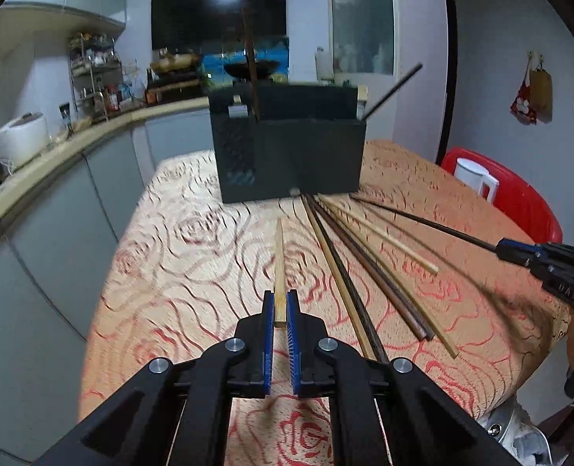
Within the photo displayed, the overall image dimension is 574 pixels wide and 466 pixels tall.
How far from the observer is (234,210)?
12.76 inches

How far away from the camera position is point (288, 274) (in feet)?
0.747

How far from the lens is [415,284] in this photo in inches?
8.44

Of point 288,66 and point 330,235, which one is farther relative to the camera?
point 288,66

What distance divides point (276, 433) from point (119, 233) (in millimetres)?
967

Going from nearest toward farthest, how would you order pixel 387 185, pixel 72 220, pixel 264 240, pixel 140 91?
pixel 264 240, pixel 387 185, pixel 72 220, pixel 140 91

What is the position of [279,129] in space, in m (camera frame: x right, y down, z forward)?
(-0.009, -0.129, 0.283)

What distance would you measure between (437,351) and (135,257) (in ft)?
1.069

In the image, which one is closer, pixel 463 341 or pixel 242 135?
pixel 463 341

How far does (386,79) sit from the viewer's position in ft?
2.842

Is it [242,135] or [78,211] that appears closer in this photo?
[242,135]

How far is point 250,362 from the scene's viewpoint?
2.67 inches

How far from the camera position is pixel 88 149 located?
0.576m

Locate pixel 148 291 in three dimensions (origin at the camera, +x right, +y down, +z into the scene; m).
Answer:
(-0.136, 0.057, 0.205)

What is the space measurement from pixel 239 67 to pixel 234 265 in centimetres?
119.5

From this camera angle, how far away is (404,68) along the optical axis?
2.468 ft

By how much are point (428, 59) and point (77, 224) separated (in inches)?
58.35

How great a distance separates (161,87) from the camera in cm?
94.6

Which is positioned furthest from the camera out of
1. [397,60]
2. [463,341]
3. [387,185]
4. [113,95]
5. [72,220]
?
[113,95]

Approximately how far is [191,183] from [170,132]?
805mm

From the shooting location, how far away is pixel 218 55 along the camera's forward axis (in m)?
1.217

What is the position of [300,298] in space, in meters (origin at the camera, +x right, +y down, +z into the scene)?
(0.012, 0.057, 0.205)

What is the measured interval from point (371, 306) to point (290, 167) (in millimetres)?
208
